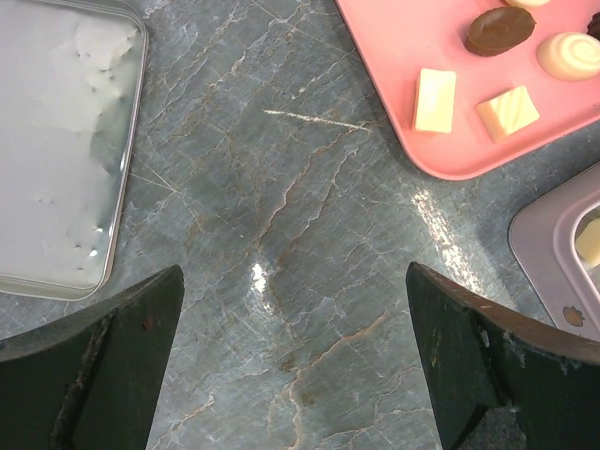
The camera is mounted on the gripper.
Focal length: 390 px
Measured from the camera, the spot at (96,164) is 0.244 m away.
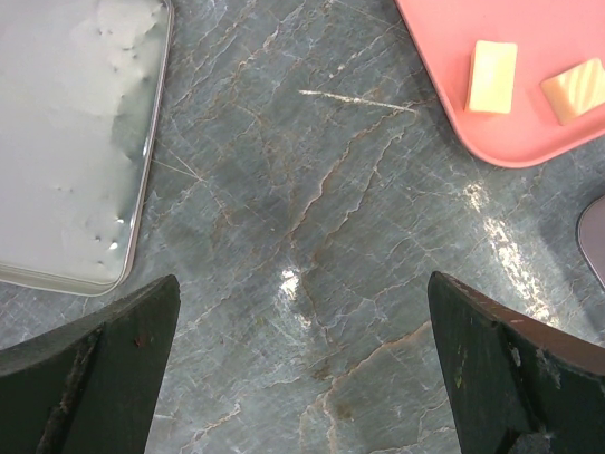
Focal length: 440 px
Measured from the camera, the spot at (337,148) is 0.248 m away.
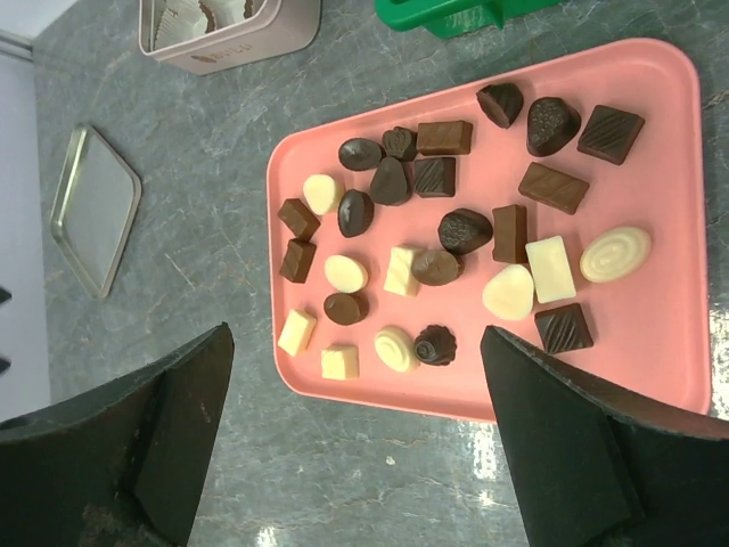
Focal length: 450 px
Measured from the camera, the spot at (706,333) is 0.228 m away.
